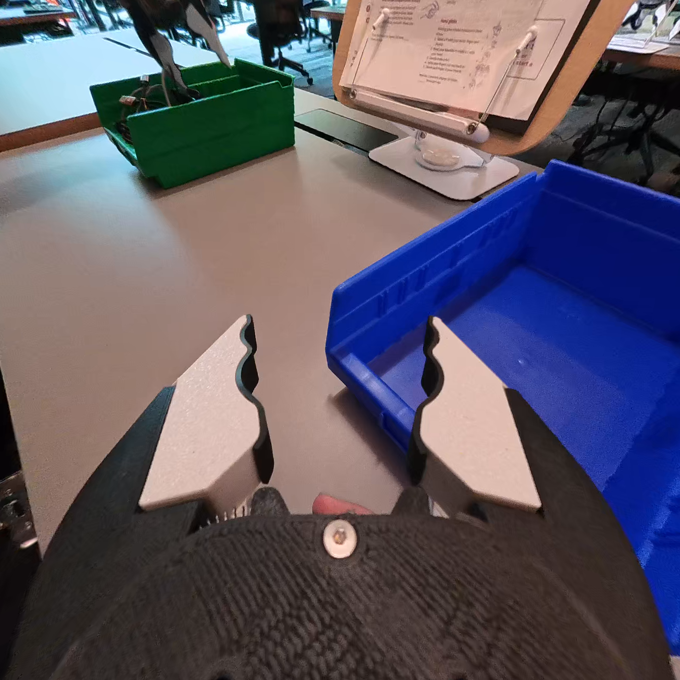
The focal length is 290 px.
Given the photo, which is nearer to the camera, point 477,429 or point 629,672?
point 629,672

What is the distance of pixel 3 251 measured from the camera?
1.261ft

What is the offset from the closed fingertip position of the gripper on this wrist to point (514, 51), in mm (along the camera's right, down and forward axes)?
(185, -291, 150)

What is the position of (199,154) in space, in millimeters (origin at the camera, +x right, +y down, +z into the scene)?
(-231, -305, 470)

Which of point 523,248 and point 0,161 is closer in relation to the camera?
point 523,248

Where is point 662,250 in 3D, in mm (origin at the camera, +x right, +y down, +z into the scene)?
(285, -79, 252)

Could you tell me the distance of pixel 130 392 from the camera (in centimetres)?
25.8

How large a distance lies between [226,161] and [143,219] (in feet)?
0.60

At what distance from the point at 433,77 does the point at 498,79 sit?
0.256 ft

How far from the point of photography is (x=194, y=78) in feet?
1.83

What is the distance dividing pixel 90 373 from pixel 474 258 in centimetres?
38.8

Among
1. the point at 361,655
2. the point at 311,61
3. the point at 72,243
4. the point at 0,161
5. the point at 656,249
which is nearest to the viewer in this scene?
the point at 361,655

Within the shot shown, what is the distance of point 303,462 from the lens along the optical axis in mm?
220

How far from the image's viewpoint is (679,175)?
73.57 inches

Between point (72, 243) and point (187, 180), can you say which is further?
point (187, 180)

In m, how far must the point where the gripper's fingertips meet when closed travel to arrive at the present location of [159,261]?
0.33

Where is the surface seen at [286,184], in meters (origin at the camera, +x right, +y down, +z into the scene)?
(-0.089, -0.259, 0.476)

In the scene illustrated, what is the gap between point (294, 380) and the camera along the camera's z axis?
0.26 m

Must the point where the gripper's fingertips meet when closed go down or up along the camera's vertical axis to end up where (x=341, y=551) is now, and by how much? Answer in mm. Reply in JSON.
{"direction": "down", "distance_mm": 53}

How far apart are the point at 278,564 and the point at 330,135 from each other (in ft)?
2.35

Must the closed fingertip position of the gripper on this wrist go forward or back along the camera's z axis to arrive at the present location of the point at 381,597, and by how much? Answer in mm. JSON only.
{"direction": "back", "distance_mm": 109}

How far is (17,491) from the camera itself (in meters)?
0.23

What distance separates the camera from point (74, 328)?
0.996 feet

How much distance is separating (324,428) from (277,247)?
0.830 feet

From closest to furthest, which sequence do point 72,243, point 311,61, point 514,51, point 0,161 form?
point 514,51
point 72,243
point 0,161
point 311,61

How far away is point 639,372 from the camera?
0.836 feet

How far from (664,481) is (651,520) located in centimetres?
3.1
